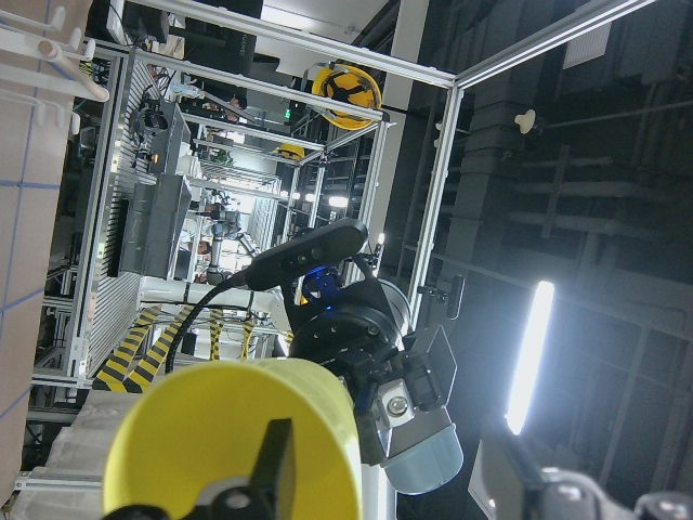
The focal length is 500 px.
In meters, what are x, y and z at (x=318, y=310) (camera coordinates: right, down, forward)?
(-0.021, 0.033, 0.345)

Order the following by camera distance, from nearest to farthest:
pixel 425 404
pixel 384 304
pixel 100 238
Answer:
pixel 425 404 → pixel 384 304 → pixel 100 238

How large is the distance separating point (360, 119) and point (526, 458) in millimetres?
1994

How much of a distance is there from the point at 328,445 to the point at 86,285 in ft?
5.853

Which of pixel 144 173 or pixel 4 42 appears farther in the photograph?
pixel 144 173

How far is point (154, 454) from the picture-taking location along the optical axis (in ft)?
0.501

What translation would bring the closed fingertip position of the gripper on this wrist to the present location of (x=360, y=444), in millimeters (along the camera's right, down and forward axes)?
(-8, 13, 34)

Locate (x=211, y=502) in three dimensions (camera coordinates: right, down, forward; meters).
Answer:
(-0.033, 0.057, 0.119)

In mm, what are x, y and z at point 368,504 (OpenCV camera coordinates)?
(21, 262, 544)

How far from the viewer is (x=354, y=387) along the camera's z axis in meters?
0.255

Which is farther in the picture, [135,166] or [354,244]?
[135,166]

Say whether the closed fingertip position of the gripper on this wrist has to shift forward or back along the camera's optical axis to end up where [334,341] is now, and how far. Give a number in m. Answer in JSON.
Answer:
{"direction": "forward", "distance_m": 0.157}

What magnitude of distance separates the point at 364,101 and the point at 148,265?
3.503 feet

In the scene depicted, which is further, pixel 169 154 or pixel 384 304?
pixel 169 154

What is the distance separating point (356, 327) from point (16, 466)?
49.20 inches

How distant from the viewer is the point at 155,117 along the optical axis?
77.03 inches

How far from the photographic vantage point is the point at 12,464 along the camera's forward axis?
1.140 meters

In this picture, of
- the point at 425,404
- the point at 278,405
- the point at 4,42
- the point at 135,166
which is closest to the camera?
the point at 278,405

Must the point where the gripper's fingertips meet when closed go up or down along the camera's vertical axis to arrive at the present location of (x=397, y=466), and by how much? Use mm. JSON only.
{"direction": "down", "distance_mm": 125}

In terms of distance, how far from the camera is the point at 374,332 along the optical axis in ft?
1.028

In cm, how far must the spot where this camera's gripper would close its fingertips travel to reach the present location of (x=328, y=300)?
19.2

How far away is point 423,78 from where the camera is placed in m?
1.319

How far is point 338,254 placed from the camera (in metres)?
0.331

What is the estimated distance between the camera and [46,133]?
100.5 cm

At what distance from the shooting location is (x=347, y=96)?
1.957 m

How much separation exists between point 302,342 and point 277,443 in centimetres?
18.5

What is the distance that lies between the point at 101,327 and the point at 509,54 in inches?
68.36
